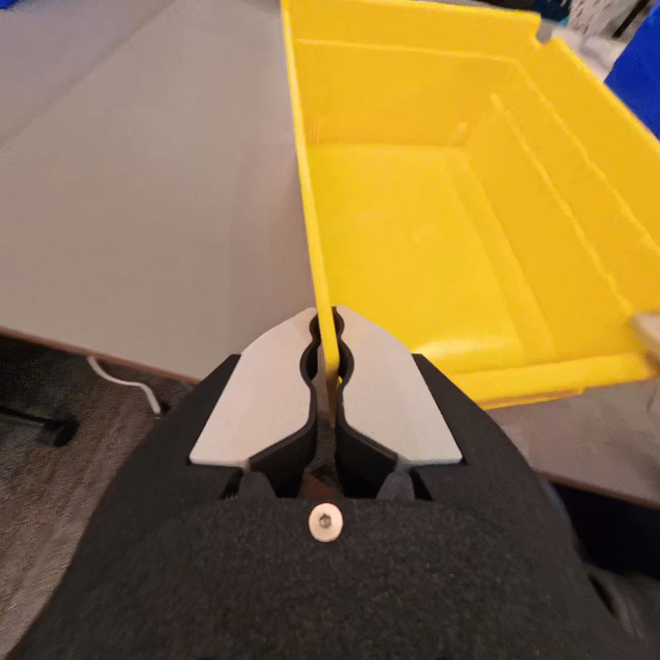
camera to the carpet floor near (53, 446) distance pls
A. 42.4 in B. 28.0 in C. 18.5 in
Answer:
B. 28.0 in
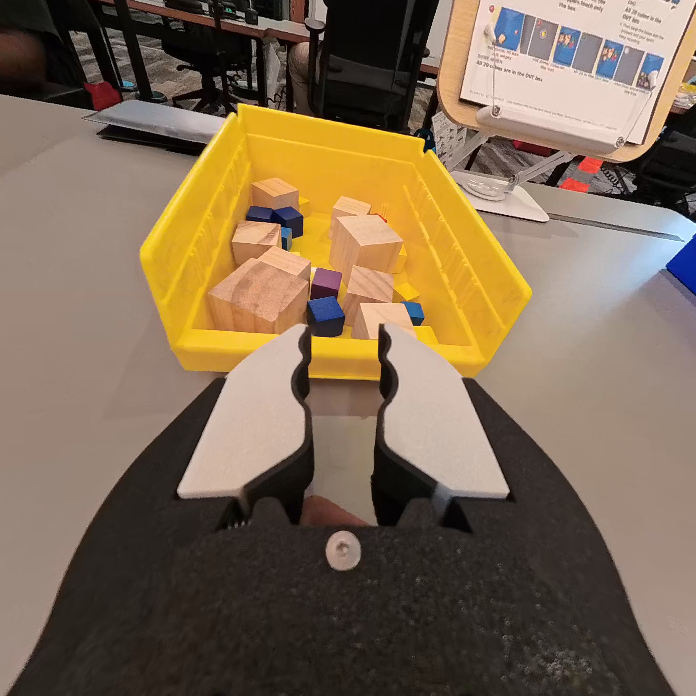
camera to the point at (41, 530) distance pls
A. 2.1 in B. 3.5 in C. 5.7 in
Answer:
C. 5.7 in
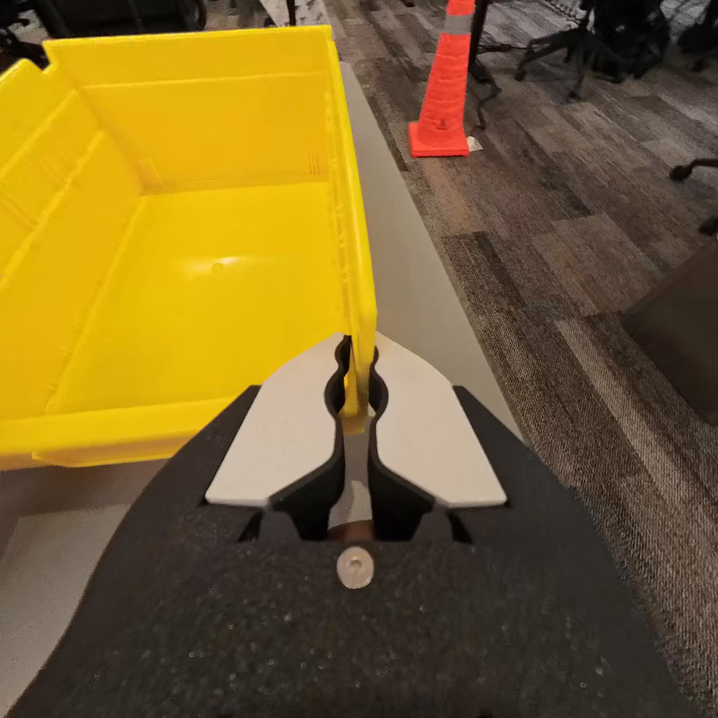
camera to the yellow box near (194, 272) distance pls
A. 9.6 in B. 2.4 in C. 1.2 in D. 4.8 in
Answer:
A. 9.6 in
